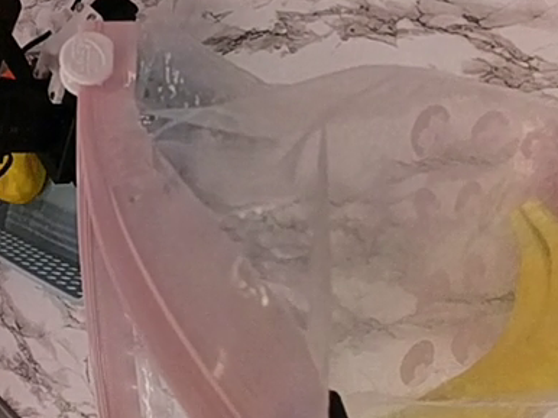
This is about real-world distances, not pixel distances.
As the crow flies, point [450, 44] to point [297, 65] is 4.9 in.
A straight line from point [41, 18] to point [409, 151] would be 21.6 in long.
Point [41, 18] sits 23.8 in from the camera.
